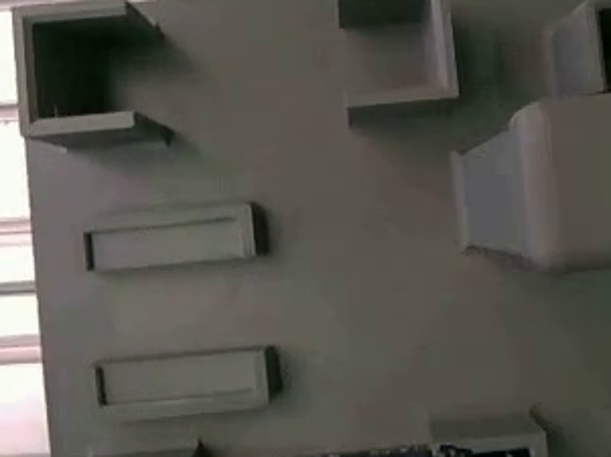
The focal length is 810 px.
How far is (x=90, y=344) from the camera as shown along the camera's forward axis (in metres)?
0.27

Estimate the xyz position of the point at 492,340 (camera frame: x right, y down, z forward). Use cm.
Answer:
(6.2, 3.7, 26.5)

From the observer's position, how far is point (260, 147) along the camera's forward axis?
10.50 inches

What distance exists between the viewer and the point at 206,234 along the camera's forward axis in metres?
0.26

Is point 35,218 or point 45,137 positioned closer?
point 45,137

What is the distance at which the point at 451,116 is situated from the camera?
263 millimetres

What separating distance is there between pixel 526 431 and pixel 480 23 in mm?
132

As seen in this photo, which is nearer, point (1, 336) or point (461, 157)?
point (461, 157)

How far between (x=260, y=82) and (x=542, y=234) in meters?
0.15

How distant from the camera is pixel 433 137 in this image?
263 mm

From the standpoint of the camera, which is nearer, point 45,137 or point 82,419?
point 45,137

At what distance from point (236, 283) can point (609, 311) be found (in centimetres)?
12.5

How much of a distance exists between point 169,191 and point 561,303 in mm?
135

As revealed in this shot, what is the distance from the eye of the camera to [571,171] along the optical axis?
0.416 feet

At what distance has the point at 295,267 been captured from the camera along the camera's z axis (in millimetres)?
267

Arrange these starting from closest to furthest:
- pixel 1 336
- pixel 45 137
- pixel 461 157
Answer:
pixel 45 137
pixel 461 157
pixel 1 336

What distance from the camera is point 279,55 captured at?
265mm

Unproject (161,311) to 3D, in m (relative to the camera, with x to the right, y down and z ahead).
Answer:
(-0.046, 0.027, 0.270)

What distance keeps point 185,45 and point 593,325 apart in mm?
165

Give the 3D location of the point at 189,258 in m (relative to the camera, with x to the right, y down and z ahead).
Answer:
(-0.036, 0.009, 0.260)

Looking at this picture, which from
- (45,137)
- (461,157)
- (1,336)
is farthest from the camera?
(1,336)

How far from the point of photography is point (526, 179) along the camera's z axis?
5.10 inches
